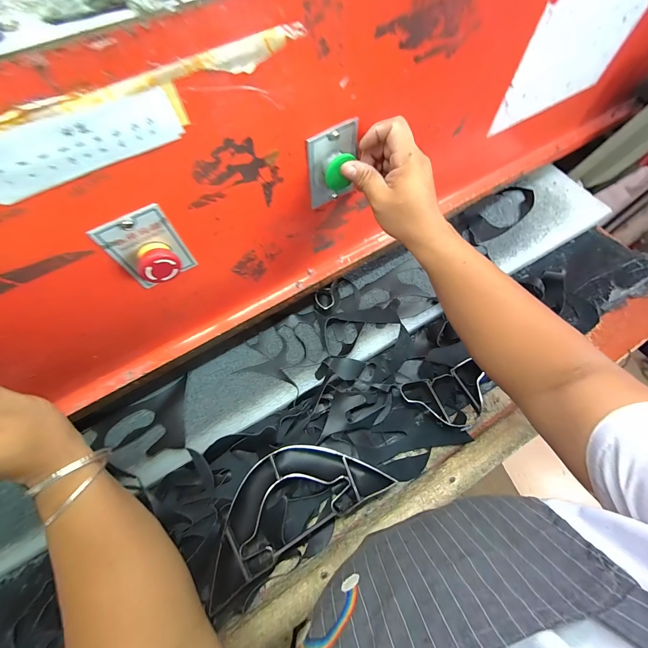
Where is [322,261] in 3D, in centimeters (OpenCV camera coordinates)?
(-0.3, -9.8, 48.3)

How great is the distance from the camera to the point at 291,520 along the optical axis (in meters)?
0.42

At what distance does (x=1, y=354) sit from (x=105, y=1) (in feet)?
1.04

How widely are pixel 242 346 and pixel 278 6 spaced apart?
0.41m

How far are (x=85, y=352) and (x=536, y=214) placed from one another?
0.80 metres

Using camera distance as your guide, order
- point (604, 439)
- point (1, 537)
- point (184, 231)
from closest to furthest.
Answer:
1. point (604, 439)
2. point (184, 231)
3. point (1, 537)

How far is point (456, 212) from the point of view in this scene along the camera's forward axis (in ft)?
1.80

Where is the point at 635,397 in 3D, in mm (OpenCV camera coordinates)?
(265, 63, 262)

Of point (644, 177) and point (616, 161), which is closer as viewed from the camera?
point (616, 161)

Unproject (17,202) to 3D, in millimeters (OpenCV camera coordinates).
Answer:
(-215, -85, 215)

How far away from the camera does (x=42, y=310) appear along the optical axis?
0.31 meters

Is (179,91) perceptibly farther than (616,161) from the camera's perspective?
No

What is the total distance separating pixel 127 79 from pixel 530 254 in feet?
2.09

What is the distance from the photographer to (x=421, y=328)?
548 millimetres

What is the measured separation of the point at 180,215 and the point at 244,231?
0.08m

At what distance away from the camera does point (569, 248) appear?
0.63 m

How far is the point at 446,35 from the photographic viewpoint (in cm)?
29.3

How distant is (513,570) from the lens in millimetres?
200

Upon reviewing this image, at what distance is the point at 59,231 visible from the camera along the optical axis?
24.4 cm

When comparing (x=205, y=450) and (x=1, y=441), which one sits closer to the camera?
(x=1, y=441)

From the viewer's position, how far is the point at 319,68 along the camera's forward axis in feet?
0.83

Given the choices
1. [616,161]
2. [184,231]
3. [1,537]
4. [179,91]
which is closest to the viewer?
[179,91]

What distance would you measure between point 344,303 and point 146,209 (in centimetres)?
34.4
